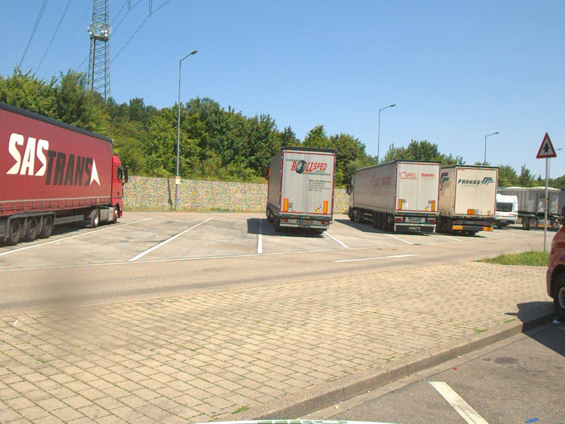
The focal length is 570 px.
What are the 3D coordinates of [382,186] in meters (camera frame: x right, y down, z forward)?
(6.23, -1.49, 35.63)

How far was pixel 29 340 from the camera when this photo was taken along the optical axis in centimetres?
570

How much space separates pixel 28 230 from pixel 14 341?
14016 mm

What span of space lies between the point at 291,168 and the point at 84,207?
370 inches

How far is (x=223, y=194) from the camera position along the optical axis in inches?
2066

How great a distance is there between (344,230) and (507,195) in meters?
19.0

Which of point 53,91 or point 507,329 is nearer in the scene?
point 507,329

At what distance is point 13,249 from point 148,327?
1219 cm

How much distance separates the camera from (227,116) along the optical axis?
57701mm

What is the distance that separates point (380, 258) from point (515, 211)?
31925 millimetres

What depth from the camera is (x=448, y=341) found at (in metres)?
6.24

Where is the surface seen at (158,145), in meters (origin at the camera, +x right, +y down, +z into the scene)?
(-11.16, -5.64, 50.82)

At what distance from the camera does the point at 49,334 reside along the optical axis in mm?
5914

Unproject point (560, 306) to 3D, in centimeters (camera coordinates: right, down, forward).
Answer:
(409, 132, 847)

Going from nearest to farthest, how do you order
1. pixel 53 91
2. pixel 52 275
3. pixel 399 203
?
pixel 52 275 → pixel 399 203 → pixel 53 91

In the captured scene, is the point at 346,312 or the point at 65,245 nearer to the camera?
the point at 346,312

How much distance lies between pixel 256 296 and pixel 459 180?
88.1 feet

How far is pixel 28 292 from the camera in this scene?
9499mm

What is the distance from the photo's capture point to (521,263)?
48.9ft

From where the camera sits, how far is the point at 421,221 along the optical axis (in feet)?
107

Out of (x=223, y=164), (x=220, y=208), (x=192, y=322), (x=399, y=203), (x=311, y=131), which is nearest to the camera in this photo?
(x=192, y=322)

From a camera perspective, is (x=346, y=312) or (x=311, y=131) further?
(x=311, y=131)

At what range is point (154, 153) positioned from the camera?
1964 inches
